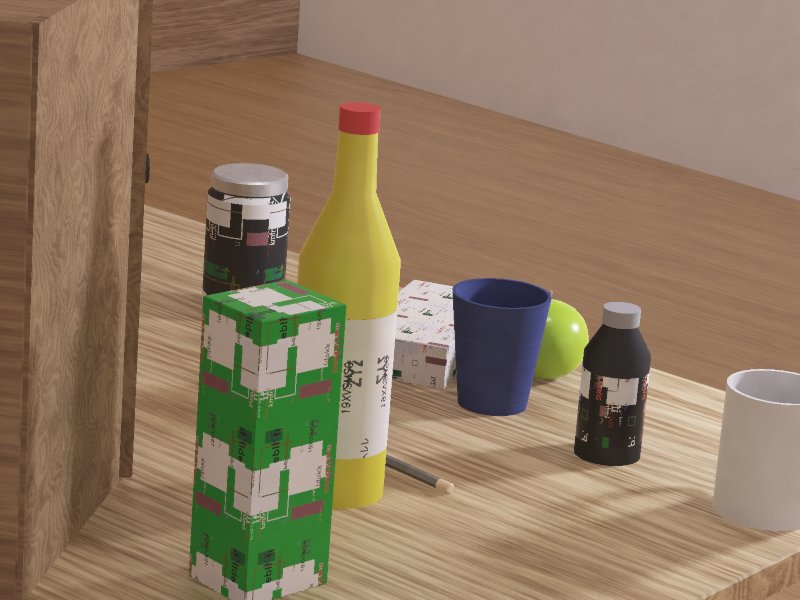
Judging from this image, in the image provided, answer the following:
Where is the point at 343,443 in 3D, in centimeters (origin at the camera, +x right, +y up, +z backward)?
(-4.2, -10.7, -189.3)

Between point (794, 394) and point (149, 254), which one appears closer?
point (794, 394)

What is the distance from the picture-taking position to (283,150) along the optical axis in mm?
5310

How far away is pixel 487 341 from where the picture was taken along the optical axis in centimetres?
209.9

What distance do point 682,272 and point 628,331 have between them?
268.1 cm

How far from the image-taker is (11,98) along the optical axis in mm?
1603

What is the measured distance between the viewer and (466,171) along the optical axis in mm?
5256

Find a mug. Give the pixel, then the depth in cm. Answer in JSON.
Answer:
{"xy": [760, 451], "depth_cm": 191.3}

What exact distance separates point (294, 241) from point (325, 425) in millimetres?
2958

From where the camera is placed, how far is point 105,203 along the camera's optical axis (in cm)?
179.4

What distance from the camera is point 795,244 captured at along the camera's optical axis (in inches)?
193.31

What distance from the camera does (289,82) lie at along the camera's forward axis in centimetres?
591.4

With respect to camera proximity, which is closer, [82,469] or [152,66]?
[82,469]

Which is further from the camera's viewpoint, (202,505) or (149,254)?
(149,254)

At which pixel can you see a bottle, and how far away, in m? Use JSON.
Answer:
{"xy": [613, 389], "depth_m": 2.016}

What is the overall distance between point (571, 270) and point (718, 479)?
2.690 metres

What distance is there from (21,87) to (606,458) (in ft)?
2.125

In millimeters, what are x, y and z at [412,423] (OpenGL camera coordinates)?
(10, -102, -2095)

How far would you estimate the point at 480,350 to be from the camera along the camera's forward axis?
210.4cm
